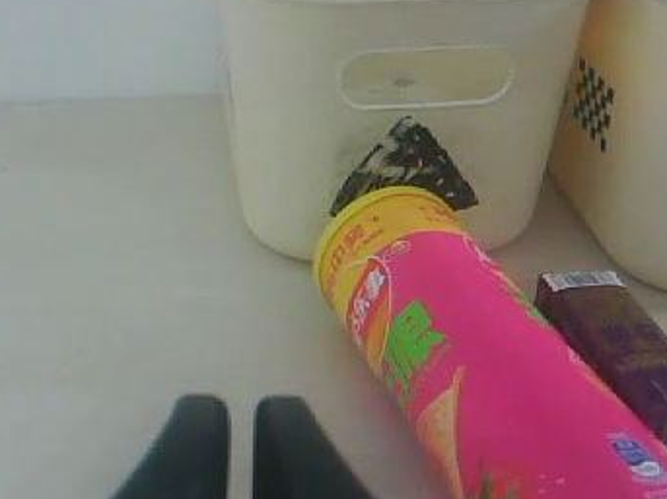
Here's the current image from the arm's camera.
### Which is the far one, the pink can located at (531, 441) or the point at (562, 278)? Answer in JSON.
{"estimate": "point at (562, 278)"}

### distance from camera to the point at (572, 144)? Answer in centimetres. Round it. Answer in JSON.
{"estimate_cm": 55}

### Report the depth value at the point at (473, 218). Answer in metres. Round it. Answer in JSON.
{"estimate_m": 0.49}

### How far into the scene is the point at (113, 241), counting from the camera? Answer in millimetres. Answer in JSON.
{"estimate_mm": 508}

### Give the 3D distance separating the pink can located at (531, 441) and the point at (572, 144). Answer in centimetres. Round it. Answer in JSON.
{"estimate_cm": 27}

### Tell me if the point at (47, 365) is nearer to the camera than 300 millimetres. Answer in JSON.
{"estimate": false}

